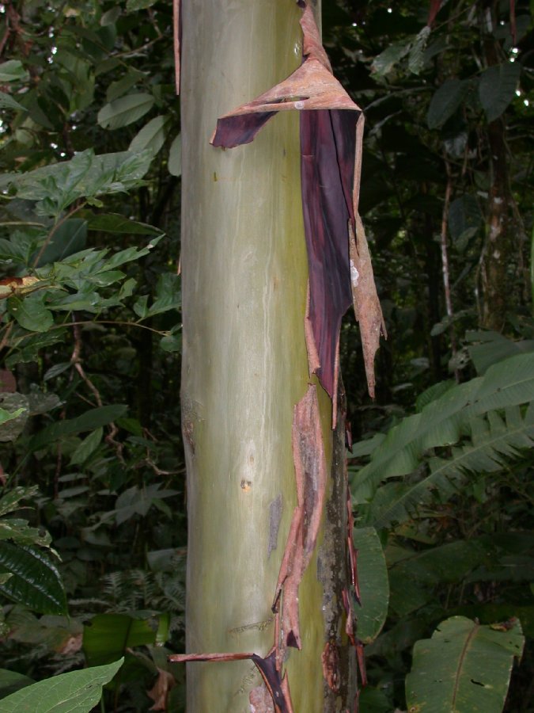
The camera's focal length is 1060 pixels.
the thin branch at (446, 264) depth value - 286 centimeters.
point (248, 245) depth value - 121 centimeters.
the dark purple bark peel at (327, 226) depth value - 125 centimeters.
the broad green leaf at (371, 584) depth value - 178 centimeters.
